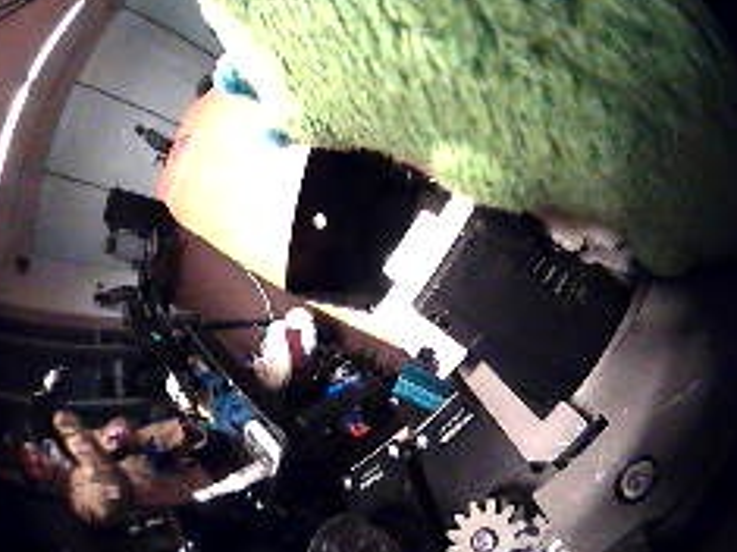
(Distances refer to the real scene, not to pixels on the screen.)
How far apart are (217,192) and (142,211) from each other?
138.74 inches

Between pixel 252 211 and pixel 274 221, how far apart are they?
0.567ft

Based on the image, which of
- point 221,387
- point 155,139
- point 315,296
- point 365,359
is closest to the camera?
point 315,296

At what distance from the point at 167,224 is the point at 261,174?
3.920 m

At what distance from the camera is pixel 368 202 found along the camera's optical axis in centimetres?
51.5

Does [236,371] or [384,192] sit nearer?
[384,192]

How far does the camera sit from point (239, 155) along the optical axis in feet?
3.310

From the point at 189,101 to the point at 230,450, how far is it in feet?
20.362

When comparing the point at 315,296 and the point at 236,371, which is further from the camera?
the point at 236,371

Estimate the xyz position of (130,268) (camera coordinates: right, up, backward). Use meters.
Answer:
(-4.072, 0.001, -2.858)

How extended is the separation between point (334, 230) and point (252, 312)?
6.334 ft

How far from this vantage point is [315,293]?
0.397 m

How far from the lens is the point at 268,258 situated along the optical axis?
0.809 metres

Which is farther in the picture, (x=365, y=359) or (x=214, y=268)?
(x=214, y=268)

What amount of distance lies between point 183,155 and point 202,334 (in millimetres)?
1829

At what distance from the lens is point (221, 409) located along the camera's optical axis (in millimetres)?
711

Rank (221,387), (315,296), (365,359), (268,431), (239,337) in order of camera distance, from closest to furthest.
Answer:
(315,296) → (268,431) → (221,387) → (365,359) → (239,337)

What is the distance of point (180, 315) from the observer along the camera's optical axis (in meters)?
0.982

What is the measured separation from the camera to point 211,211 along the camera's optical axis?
3.596 feet

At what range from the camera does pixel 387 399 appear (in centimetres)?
121.5

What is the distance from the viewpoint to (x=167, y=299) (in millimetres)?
3261

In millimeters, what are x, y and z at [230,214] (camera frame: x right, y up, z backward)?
(-652, 280, -979)

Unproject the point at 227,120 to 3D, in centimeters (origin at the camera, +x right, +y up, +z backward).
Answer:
(-92.4, 101.2, -118.2)
